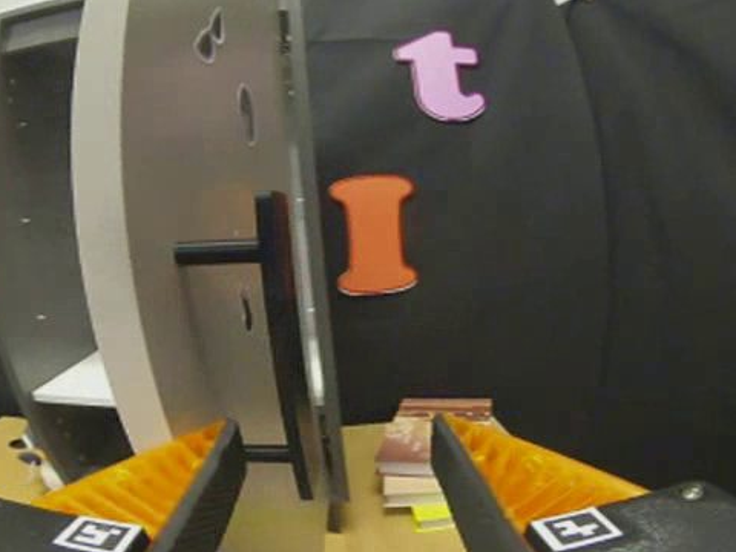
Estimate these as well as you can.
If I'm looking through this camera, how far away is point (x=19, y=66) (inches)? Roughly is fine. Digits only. 19
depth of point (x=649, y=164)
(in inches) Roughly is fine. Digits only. 43
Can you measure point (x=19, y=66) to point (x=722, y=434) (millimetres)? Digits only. 1600
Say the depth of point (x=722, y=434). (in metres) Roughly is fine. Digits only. 0.90
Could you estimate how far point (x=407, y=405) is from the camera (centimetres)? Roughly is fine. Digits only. 102
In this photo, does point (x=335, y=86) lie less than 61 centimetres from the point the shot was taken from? No.
